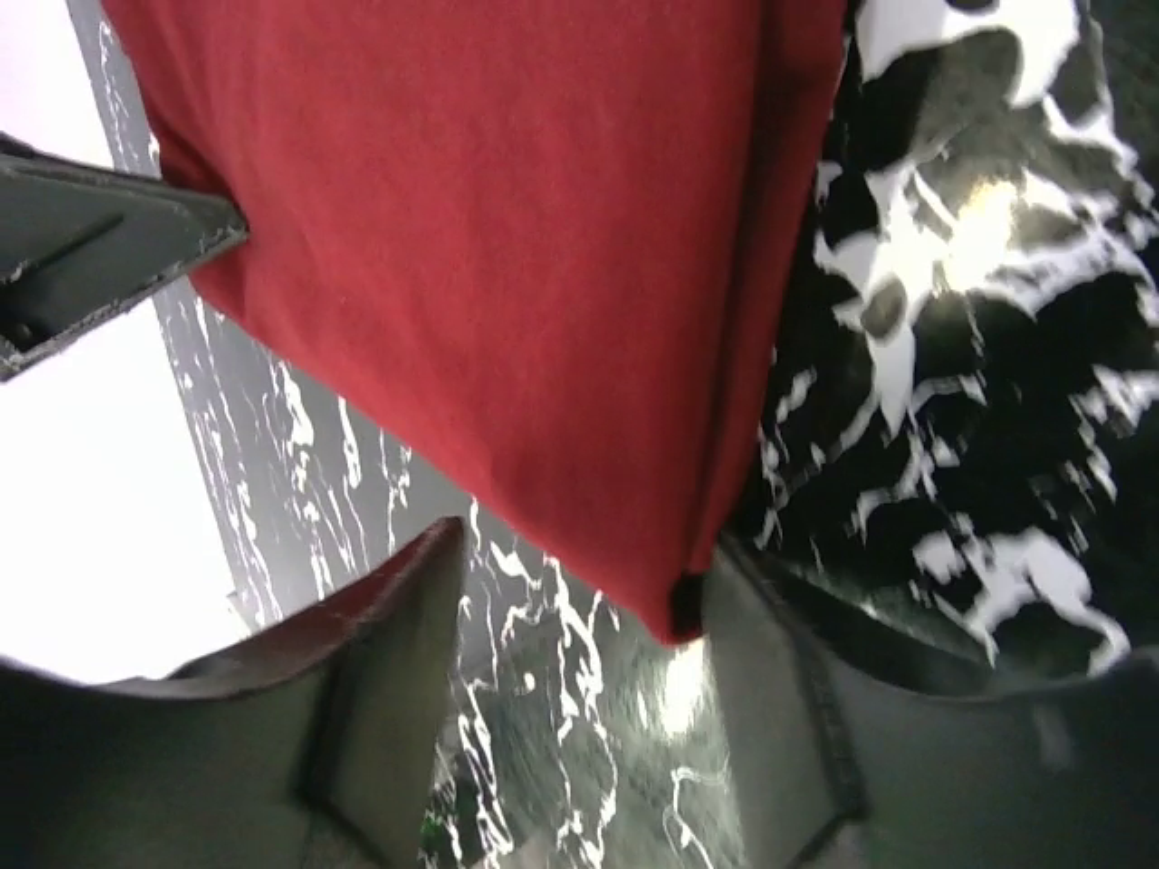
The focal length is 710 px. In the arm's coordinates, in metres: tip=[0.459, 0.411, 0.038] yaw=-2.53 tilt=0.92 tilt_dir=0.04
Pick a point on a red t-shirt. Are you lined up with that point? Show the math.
Red t-shirt: at (526, 209)
Going straight down, the gripper lands at: (588, 529)
Gap right in the image ≈ -0.017 m
Gap up in the image ≈ 0.064 m
Image right, in the arm's axes = (cos(yaw), sin(yaw)) = (cos(-2.53), sin(-2.53)) = (-0.819, -0.574)
Image up, in the arm's axes = (-sin(yaw), cos(yaw)) = (0.574, -0.819)
Move = gap right * image right + gap up * image up = -0.017 * (-0.819, -0.574) + 0.064 * (0.574, -0.819) = (0.051, -0.043) m
New position = tip + move = (0.459, 0.411) + (0.051, -0.043) = (0.510, 0.368) m
Length of the move = sqrt(0.051^2 + (-0.043)^2) = 0.067 m
Lined up (within 0.02 m)? 0.067 >= 0.02, so no
